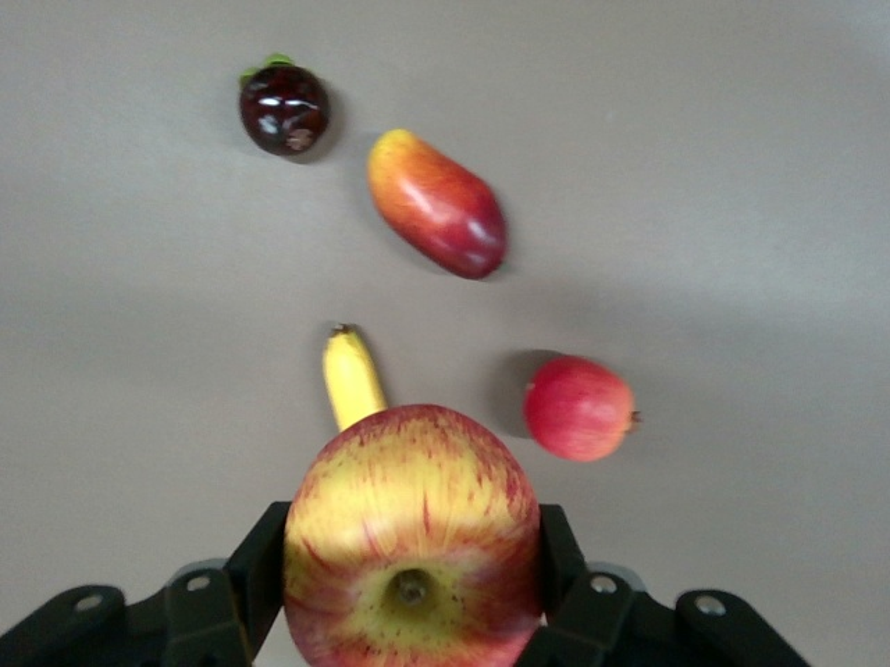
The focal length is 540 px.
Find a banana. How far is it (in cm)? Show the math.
Location: (351, 374)
Edges: (325, 382), (374, 367)
Size in pixels = sqrt((374 - 325)**2 + (382 - 367)**2) = 51 px
True size ~ 3.9 cm
Distance = focal length * true size / size in pixels = 540 * 3.9 / 51 = 41.3 cm
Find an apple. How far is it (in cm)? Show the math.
Location: (412, 549)
Edges: (285, 535), (538, 535)
Size in pixels = 538 - 285 = 253 px
True size ~ 6.3 cm
Distance = focal length * true size / size in pixels = 540 * 6.3 / 253 = 13.4 cm
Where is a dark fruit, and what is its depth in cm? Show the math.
Location: (285, 104)
Edges: (250, 137), (312, 75)
Size in pixels = sqrt((312 - 250)**2 + (137 - 75)**2) = 88 px
True size ~ 5.8 cm
Distance = focal length * true size / size in pixels = 540 * 5.8 / 88 = 35.6 cm
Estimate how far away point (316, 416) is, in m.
0.441
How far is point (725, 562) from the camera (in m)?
0.478
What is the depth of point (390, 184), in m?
0.366
